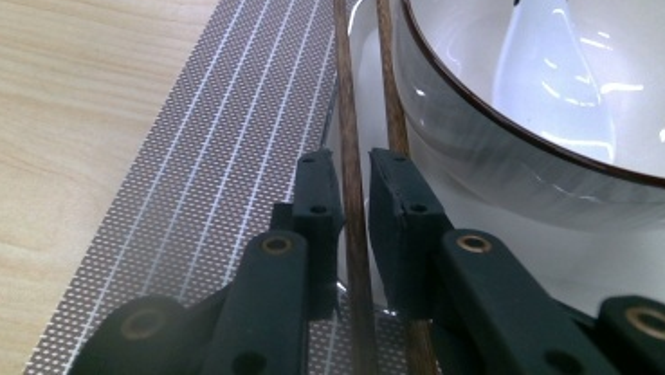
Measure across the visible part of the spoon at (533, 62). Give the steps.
Real size ≈ 3.1 cm
Edge pixels: (496, 73), (579, 49)
Apparent size = √((579 − 496)² + (73 − 49)²) = 86 px
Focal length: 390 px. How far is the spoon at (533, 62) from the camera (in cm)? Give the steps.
Depth = focal length × real size ÷ apparent size = 390 × 3.1 ÷ 86 = 14.1 cm
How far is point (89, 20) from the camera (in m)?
0.197
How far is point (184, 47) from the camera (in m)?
0.188
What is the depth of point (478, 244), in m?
0.070
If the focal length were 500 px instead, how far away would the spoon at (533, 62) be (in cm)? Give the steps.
Depth = focal length × real size ÷ apparent size = 500 × 3.1 ÷ 86 = 18.0 cm
